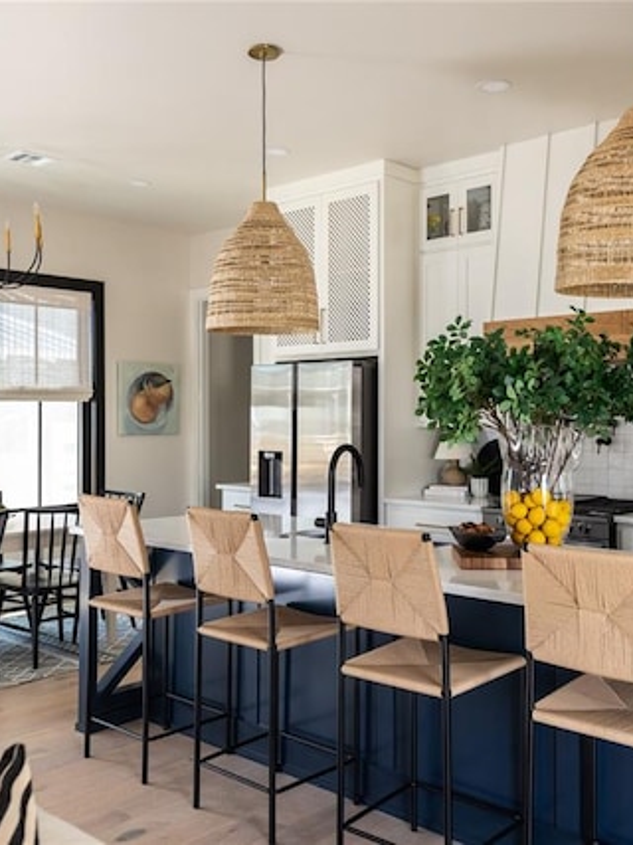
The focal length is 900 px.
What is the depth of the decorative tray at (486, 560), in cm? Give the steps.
Edges: (451, 556), (520, 556)
Real size ≈ 21.3 cm
Apparent size = 520 − 451 = 69 px
Depth = focal length × real size ÷ apparent size = 900 × 21.3 ÷ 69 = 277.8 cm
